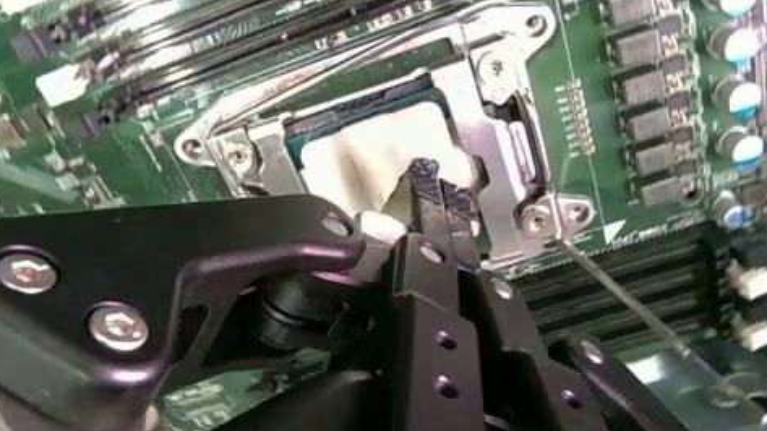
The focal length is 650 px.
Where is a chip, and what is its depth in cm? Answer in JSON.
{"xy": [633, 5], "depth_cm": 14.8}
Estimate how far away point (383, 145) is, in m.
0.164
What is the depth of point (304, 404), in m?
0.078
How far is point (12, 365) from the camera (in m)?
0.067
